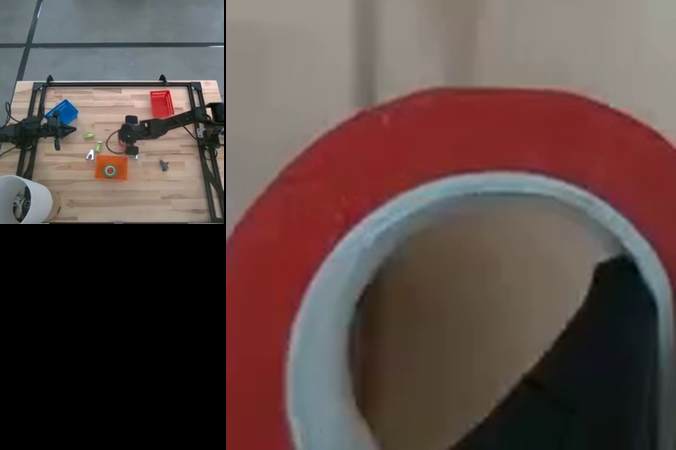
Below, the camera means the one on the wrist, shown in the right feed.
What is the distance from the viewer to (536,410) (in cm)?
7.1

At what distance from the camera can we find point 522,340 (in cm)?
13.6

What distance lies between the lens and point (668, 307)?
98 mm

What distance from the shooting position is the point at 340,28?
0.14 m

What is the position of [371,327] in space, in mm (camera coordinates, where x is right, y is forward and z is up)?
(-11, 135, -14)

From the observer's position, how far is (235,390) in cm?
10.6

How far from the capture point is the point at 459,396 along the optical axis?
0.444 feet

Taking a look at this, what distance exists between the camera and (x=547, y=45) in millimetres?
140

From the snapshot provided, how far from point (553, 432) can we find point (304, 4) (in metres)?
0.09

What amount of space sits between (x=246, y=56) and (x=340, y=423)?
55 mm

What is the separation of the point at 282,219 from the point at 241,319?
0.01 m

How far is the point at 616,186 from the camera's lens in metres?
0.10

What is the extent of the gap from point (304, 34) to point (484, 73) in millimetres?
27

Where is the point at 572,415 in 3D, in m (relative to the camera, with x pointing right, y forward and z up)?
(0.009, 0.069, -0.014)

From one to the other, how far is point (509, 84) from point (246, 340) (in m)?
0.06

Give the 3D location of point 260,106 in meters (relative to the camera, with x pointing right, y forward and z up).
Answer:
(-0.027, 0.136, 0.017)

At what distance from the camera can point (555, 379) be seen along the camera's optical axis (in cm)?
7.6
